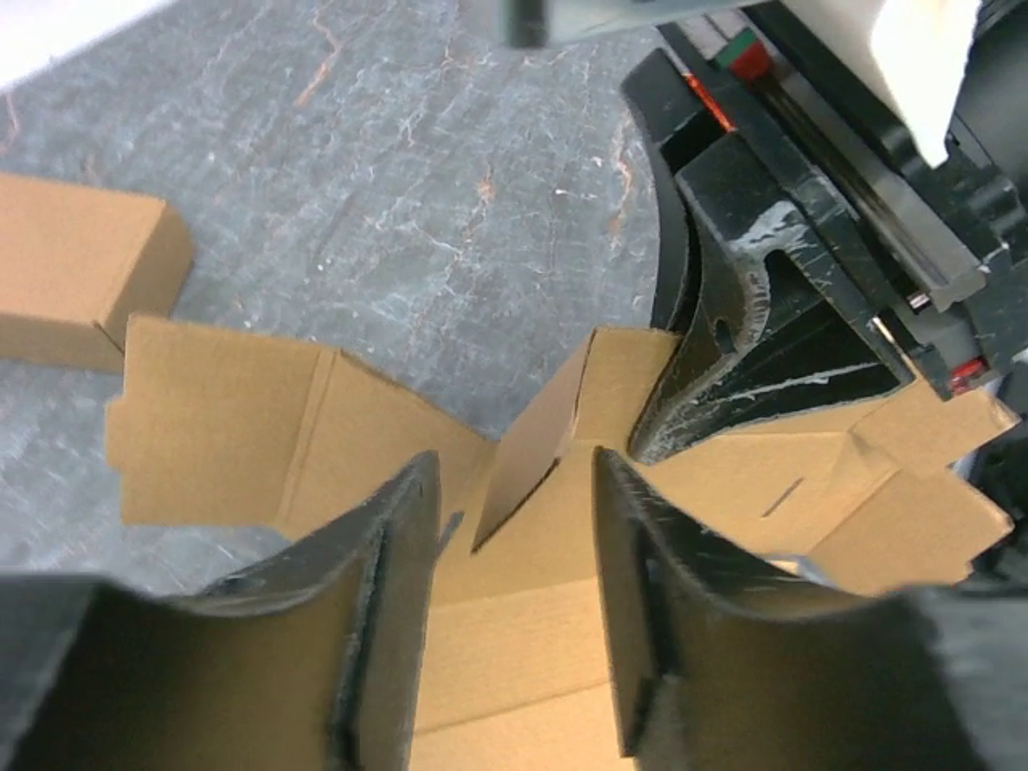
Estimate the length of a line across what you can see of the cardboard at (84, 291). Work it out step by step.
Real size ~ 10.3 cm
Edge pixels: (73, 365), (100, 190)
Size in pixels = sqrt((100 - 73)**2 + (365 - 190)**2) = 177 px
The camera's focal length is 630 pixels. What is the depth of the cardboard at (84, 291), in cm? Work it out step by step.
Distance = focal length * real size / size in pixels = 630 * 10.3 / 177 = 36.7 cm
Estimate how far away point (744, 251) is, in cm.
10.0
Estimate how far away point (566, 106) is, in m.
0.522
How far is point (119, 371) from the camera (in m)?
0.367
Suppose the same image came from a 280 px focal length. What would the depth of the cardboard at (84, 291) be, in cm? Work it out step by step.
Distance = focal length * real size / size in pixels = 280 * 10.3 / 177 = 16.3 cm
